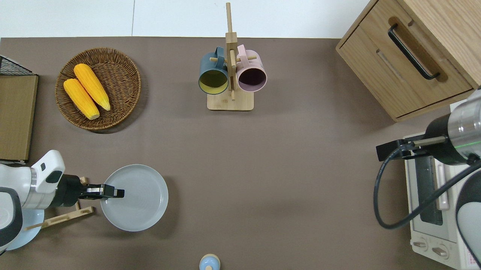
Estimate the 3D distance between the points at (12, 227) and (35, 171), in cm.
13.3
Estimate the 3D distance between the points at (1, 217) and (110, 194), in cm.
22.8
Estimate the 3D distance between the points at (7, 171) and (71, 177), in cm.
12.4
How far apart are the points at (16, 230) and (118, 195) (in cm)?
25.7
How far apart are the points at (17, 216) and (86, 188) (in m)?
0.160
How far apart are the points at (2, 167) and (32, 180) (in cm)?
5.7
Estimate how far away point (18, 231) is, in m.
0.476
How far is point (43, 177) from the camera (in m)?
0.547
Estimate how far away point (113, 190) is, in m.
0.685
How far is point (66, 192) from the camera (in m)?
0.593
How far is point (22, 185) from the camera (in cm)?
52.5
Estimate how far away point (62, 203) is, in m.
0.598
